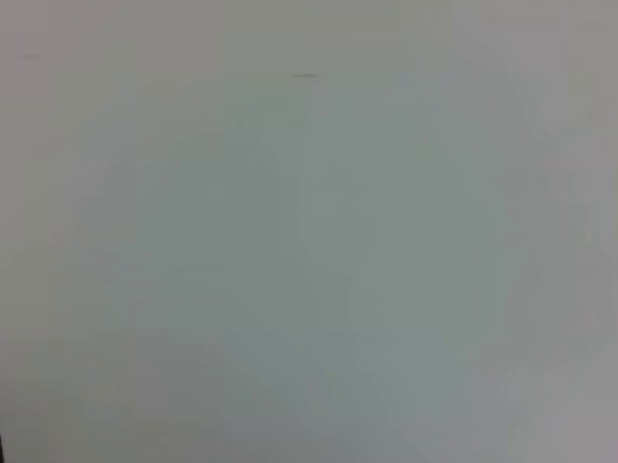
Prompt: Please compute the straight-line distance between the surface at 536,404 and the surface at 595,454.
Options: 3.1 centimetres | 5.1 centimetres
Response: 3.1 centimetres

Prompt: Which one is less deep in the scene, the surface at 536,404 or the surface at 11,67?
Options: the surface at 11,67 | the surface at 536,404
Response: the surface at 536,404

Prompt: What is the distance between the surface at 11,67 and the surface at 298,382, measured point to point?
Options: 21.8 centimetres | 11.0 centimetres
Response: 21.8 centimetres

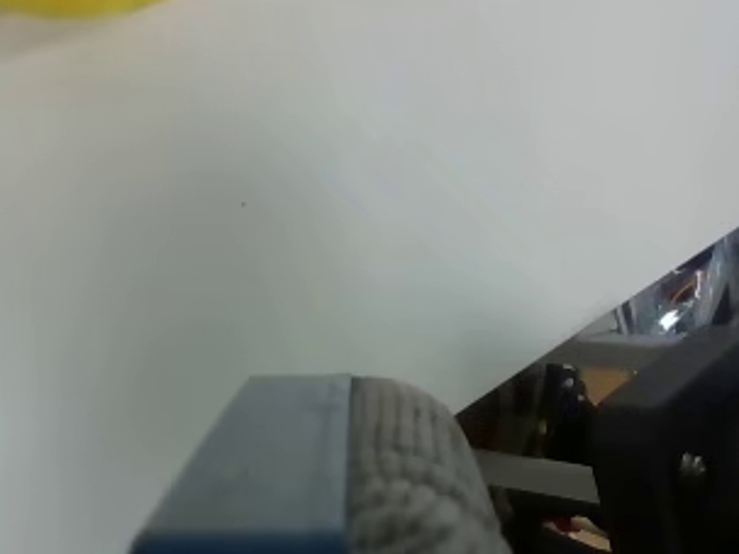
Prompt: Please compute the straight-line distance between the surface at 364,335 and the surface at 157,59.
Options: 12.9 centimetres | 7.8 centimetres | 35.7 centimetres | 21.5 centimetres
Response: 12.9 centimetres

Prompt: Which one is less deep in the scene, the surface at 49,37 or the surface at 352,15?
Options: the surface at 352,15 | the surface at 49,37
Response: the surface at 49,37

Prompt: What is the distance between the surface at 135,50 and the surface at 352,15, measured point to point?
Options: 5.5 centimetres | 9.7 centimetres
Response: 9.7 centimetres

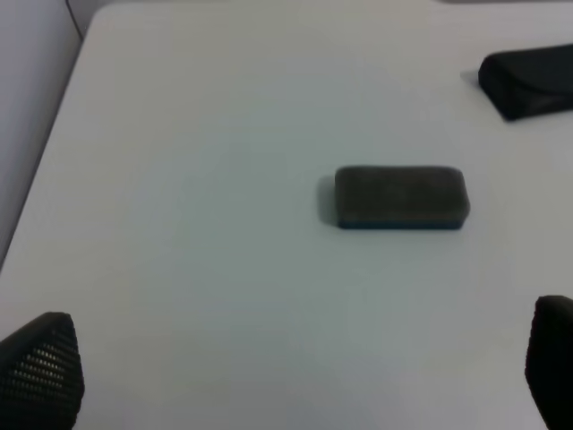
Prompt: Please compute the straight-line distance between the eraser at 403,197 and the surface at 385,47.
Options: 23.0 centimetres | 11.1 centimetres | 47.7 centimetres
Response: 23.0 centimetres

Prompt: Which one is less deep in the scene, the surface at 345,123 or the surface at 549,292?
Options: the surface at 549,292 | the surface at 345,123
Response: the surface at 549,292

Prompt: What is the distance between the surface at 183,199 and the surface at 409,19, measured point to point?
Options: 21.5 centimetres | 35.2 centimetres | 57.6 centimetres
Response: 35.2 centimetres

